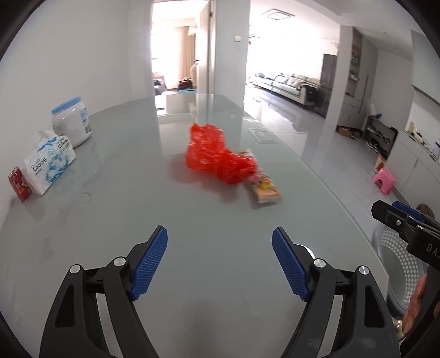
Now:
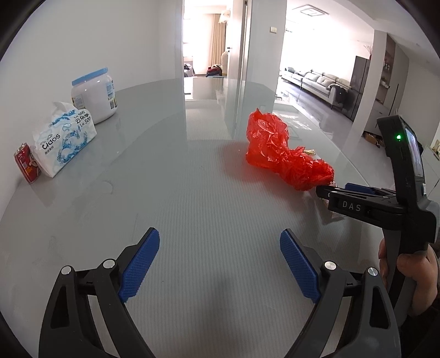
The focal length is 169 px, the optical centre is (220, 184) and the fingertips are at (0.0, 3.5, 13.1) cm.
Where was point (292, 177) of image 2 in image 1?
[222, 174]
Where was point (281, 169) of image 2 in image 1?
[213, 169]
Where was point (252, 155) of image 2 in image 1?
[189, 160]
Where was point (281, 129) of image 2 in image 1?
[216, 136]
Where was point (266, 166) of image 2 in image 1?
[201, 168]
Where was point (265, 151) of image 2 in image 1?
[199, 156]
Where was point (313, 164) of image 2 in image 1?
[238, 161]
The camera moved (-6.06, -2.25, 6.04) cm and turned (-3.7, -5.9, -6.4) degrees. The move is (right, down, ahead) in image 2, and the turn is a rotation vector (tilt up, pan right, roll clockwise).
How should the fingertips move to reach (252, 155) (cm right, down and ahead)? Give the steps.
In image 1: (189, 160)
Lens distortion: small
Corrected for the turn = (189, 160) rotated by (3.7, 5.9, 6.4) degrees = (210, 147)
Disparity in x = 210 - 252 = -42 px
Pixels from centre = 210 - 220 = -10 px
Depth = (focal length · move right - pixels from centre · move ahead) / disparity = (169 · (-6.06) - (-10) · 6.04) / (-42) = (-1024.14 - (-60.4)) / (-42) = -963.74 / (-42) = 22.9 cm
Right of the camera = (x - centre x) · depth / focal length = (252 - 220) · 22.9 / 169 = 4.3 cm
Down from the camera = (y - centre y) · depth / focal length = (155 - 184) · 22.9 / 169 = -3.9 cm
From the fingertips = (right, down, depth) - fingertips = (4.3, -3.9, 22.9) - (0.0, 3.5, 13.1) = (4.3, -7.4, 9.8) cm
Is that point where the fingertips would close? no
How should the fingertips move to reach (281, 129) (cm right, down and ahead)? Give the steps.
In image 1: (216, 136)
Lens distortion: too large to triangulate
Depth ≈ 24.3 cm
Right of the camera ≈ 9.6 cm
Down from the camera ≈ -8.7 cm
From the fingertips = (right, down, depth) - fingertips = (9.6, -8.7, 24.3) - (0.0, 3.5, 13.1) = (9.6, -12.2, 11.2) cm
Is that point where the fingertips would close? no
